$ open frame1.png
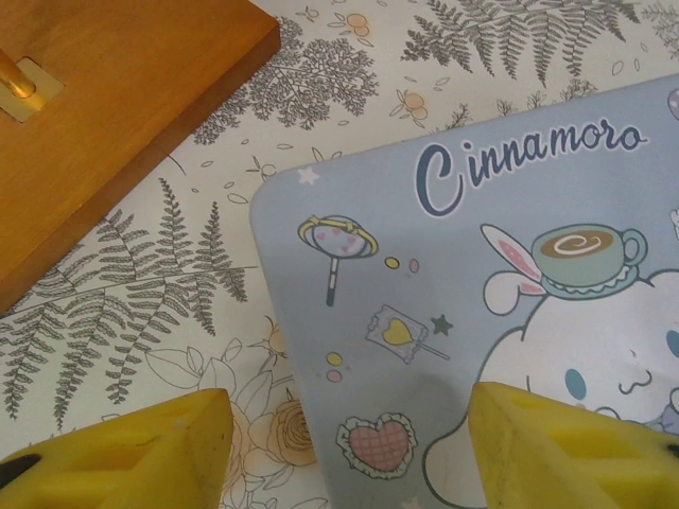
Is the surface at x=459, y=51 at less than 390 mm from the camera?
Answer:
Yes
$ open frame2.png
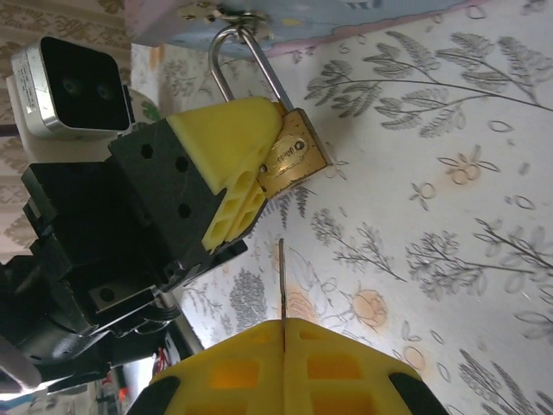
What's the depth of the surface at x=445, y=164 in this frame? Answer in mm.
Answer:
115 mm
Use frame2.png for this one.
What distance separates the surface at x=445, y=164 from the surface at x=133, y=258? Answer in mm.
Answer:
129 mm
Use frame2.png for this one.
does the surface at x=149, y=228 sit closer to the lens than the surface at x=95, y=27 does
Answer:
Yes
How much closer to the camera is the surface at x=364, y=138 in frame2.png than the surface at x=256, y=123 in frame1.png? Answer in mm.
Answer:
64 mm
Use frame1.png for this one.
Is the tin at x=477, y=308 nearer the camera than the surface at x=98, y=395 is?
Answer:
Yes
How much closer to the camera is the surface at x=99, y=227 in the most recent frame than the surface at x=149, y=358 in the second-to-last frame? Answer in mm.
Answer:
36 mm
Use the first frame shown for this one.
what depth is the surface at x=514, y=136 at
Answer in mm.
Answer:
127 mm
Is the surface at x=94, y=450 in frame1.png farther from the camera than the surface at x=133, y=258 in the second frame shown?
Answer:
No
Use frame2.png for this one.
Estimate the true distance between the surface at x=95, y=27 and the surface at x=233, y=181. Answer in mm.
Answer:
609 mm
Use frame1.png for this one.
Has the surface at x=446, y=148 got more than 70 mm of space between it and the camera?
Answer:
Yes
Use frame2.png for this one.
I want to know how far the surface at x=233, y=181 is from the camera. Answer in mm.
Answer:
124 mm
